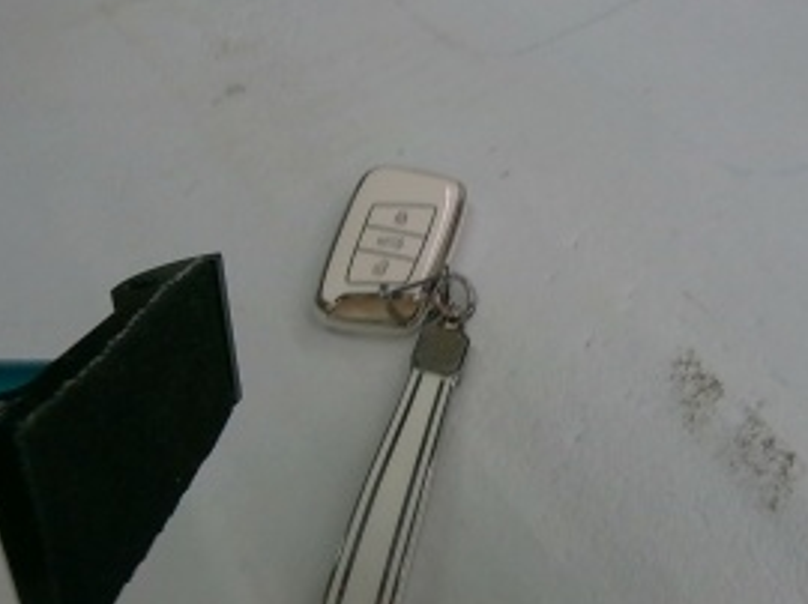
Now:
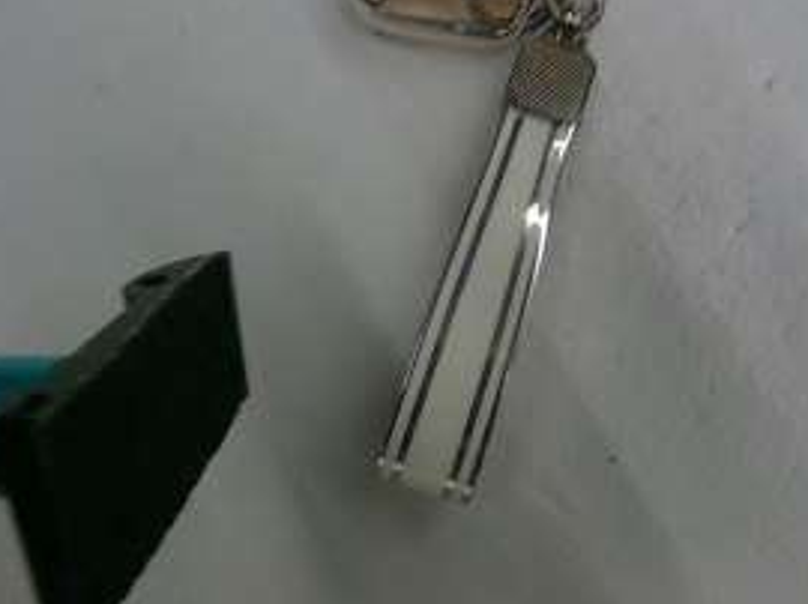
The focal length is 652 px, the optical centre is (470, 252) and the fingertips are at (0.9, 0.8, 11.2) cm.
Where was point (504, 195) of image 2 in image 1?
[409, 422]
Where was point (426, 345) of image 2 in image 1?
[354, 524]
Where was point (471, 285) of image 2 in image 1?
[386, 478]
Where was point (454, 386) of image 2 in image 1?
[372, 555]
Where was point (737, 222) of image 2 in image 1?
[575, 435]
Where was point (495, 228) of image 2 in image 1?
[403, 443]
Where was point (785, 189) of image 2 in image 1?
[606, 410]
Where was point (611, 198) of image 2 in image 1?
[488, 425]
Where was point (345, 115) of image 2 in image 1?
[307, 382]
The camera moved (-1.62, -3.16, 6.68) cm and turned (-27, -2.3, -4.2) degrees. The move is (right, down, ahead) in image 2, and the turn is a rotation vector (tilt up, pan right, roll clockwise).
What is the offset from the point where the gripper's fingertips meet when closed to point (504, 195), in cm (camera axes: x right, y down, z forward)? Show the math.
Same point in image 1: (409, 422)
Lens distortion: small
Without the rotation = (409, 422) rotated by (27, 2.3, 4.2) degrees = (435, 105)
Parallax in y = 105 - 195 = -90 px
Pixels from centre = 105 - 252 = -147 px
Depth = (focal length * move down - pixels from centre * move ahead) / parallax = (652 * (-3.16) - (-147) * 6.68) / (-90) = (-2060.32 - (-981.96)) / (-90) = -1078.36 / (-90) = 12.0 cm
Right of the camera = (x - centre x) * depth / focal length = (504 - 470) * 12.0 / 652 = 0.6 cm
Down from the camera = (y - centre y) * depth / focal length = (195 - 252) * 12.0 / 652 = -1.0 cm
Offset = (right, down, depth) - fingertips = (0.6, -1.0, 12.0) - (0.9, 0.8, 11.2) = (-0.3, -1.8, 0.8) cm
Would the fingertips close on that exact spot? maybe
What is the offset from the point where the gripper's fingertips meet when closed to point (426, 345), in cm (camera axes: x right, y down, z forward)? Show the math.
Same point in image 1: (354, 524)
Lens distortion: small
Without the rotation = (354, 524) rotated by (27, 2.3, 4.2) degrees = (381, 195)
Parallax in y = 195 - 345 = -150 px
Pixels from centre = 195 - 252 = -57 px
Depth = (focal length * move down - pixels from centre * move ahead) / parallax = (652 * (-3.16) - (-57) * 6.68) / (-150) = (-2060.32 - (-380.76)) / (-150) = -1679.56 / (-150) = 11.2 cm
Right of the camera = (x - centre x) * depth / focal length = (426 - 470) * 11.2 / 652 = -0.8 cm
Down from the camera = (y - centre y) * depth / focal length = (345 - 252) * 11.2 / 652 = 1.6 cm
Offset = (right, down, depth) - fingertips = (-0.8, 1.6, 11.2) - (0.9, 0.8, 11.2) = (-1.7, 0.8, 0.0) cm
Would the fingertips close on that exact spot? yes
